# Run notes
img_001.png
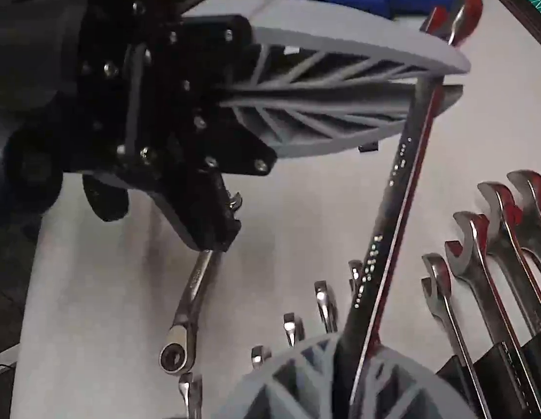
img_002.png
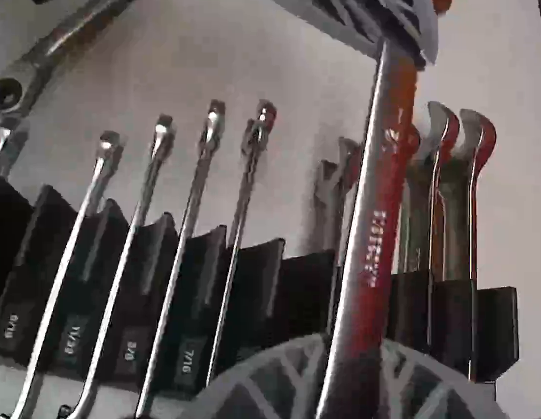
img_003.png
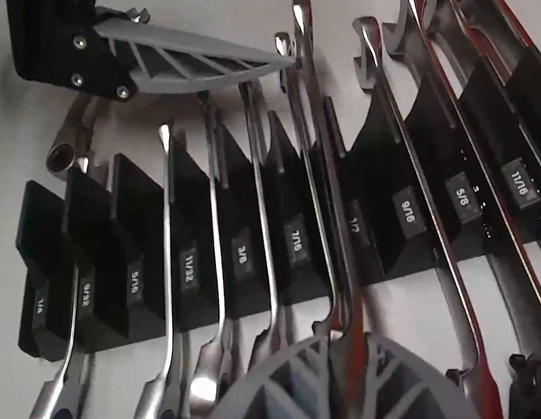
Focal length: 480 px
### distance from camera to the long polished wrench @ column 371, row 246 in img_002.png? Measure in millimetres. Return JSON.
{"value_mm": 115}

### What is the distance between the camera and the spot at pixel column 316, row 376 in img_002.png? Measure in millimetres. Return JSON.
{"value_mm": 101}

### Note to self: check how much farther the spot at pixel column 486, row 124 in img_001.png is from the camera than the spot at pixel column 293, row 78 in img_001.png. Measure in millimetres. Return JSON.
{"value_mm": 149}

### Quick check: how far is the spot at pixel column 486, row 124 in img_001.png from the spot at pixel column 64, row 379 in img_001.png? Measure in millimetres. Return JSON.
{"value_mm": 300}

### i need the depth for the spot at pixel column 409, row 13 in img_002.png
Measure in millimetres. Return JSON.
{"value_mm": 122}

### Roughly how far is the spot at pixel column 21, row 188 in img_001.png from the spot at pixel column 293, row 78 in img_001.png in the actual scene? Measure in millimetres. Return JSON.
{"value_mm": 81}

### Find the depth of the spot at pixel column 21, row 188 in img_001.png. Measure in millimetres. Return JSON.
{"value_mm": 130}

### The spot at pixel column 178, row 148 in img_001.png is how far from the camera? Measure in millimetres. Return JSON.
{"value_mm": 168}

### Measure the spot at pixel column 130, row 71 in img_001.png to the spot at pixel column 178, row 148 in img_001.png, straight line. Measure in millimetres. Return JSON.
{"value_mm": 30}

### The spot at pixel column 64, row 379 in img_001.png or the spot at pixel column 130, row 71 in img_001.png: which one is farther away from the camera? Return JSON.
{"value": "spot at pixel column 64, row 379 in img_001.png"}

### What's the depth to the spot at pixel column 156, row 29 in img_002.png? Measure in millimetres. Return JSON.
{"value_mm": 233}

